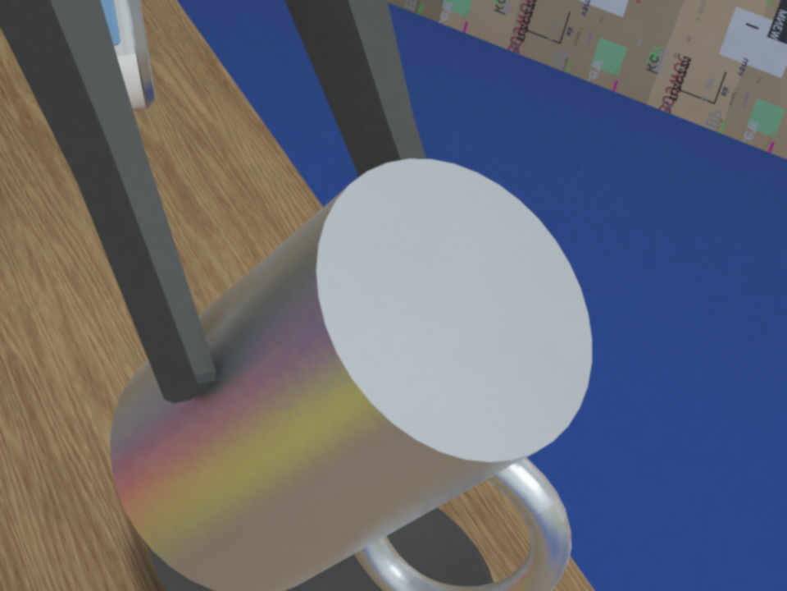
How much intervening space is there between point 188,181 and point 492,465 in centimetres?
88.8

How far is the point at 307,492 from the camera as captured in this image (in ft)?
1.415

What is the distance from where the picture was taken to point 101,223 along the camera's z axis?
17.87 inches

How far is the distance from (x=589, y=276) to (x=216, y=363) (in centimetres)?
263.0

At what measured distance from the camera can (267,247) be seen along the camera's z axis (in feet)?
4.015

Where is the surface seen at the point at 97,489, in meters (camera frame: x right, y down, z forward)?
(-0.153, 0.100, 0.957)

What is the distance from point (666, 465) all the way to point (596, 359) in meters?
0.263

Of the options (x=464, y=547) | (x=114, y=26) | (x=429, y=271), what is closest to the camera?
(x=429, y=271)

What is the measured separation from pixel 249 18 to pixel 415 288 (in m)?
3.274

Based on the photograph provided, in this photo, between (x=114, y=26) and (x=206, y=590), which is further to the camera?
(x=206, y=590)

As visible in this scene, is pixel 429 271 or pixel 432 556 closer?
pixel 429 271

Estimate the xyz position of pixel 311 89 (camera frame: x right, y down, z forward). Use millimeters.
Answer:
(-152, -380, 3413)

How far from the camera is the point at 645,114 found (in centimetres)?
371.8

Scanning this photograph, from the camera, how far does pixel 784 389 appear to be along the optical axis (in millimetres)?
2878

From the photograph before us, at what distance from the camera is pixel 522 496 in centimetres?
43.9

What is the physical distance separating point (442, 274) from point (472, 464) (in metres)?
0.044

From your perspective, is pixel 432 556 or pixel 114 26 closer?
pixel 114 26

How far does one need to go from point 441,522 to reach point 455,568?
0.101 feet

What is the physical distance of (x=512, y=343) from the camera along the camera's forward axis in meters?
0.424

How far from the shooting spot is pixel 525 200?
3.232 meters

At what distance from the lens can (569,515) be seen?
2.437 meters

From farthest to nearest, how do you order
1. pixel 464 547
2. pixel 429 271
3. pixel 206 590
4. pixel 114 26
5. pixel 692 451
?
pixel 692 451
pixel 464 547
pixel 206 590
pixel 114 26
pixel 429 271

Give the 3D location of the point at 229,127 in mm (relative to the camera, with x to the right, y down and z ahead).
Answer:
(-121, -123, 1366)
